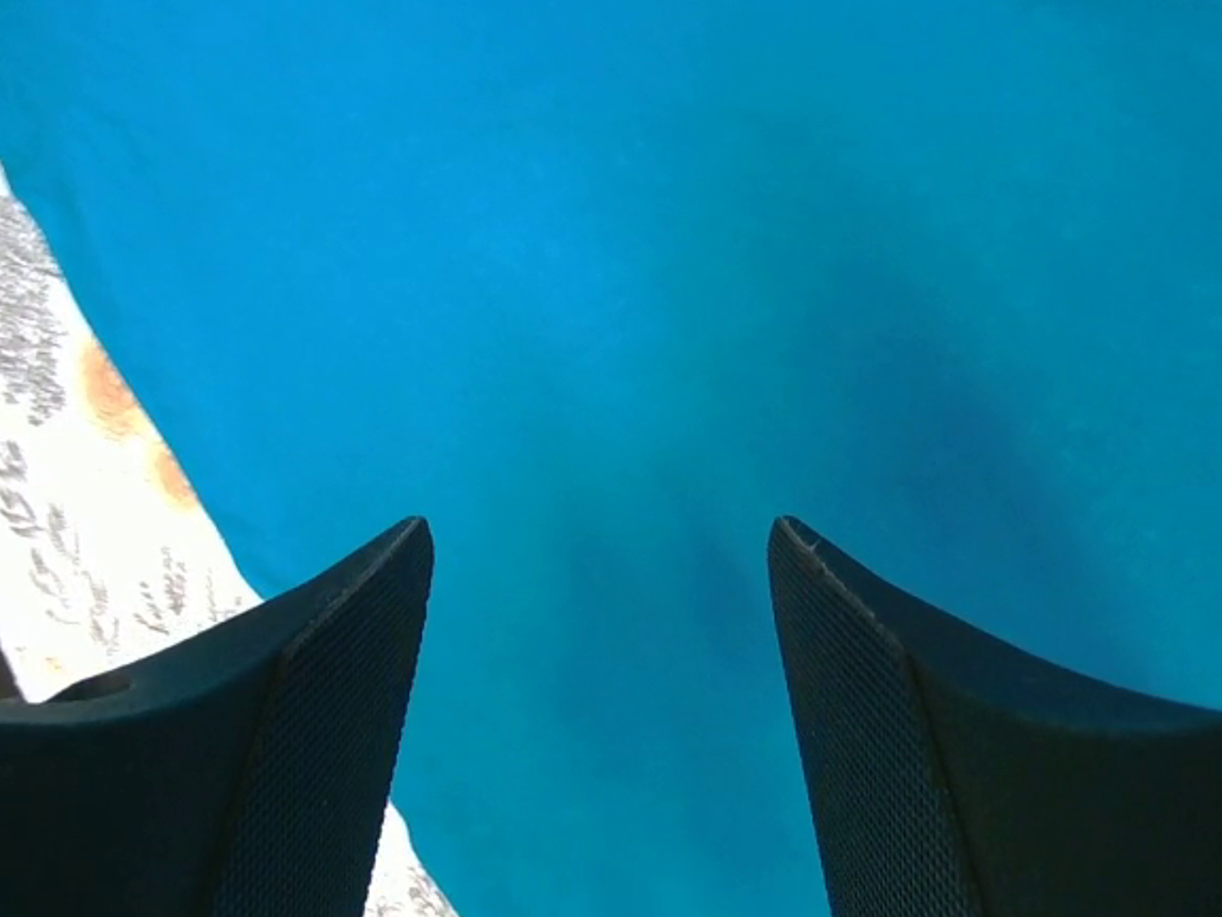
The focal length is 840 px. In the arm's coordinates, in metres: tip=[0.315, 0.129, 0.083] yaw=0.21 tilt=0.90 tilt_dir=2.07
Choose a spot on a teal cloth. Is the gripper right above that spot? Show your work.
Teal cloth: pixel (601, 238)
Spot straight below the gripper: (693, 497)
Error right in the image ≈ -0.025 m
Error up in the image ≈ 0.068 m
Image right, in the arm's axes = (cos(yaw), sin(yaw)) = (cos(0.21), sin(0.21)) = (0.978, 0.208)
Image up, in the arm's axes = (-sin(yaw), cos(yaw)) = (-0.208, 0.978)
Move = error right × image right + error up × image up = -0.025 × (0.978, 0.208) + 0.068 × (-0.208, 0.978) = (-0.039, 0.061) m
New position = tip + move = (0.315, 0.129) + (-0.039, 0.061) = (0.276, 0.190) m
Distance to move = √((-0.039)² + 0.061²) = 0.072 m
Lined up (within 0.02 m)? 0.072 ≥ 0.02, so no
